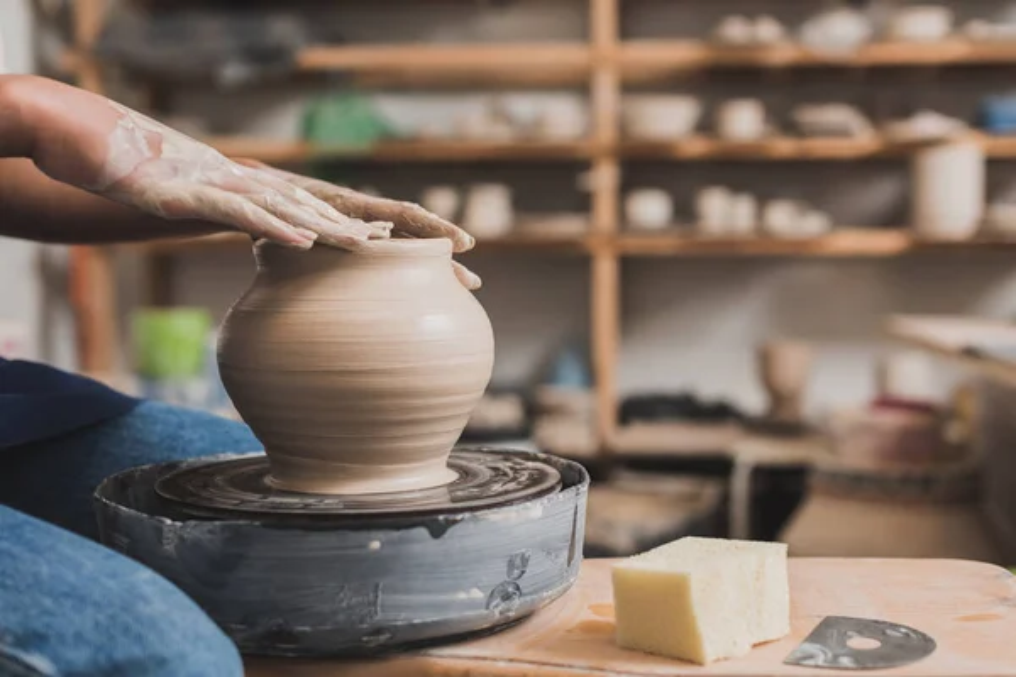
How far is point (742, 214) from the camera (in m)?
4.30
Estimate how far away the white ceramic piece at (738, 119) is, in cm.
432.0
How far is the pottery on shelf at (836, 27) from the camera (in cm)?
425.8
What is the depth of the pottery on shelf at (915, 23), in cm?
427.7
